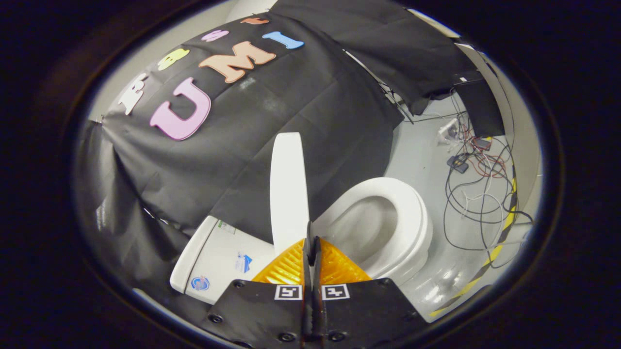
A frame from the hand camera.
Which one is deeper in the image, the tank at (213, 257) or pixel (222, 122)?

pixel (222, 122)

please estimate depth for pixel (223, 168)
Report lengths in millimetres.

611 mm

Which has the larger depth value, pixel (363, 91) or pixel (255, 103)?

pixel (363, 91)

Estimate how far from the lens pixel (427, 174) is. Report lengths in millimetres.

714 mm

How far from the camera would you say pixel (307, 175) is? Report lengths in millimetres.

764 mm

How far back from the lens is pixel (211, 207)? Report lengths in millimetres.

596 mm

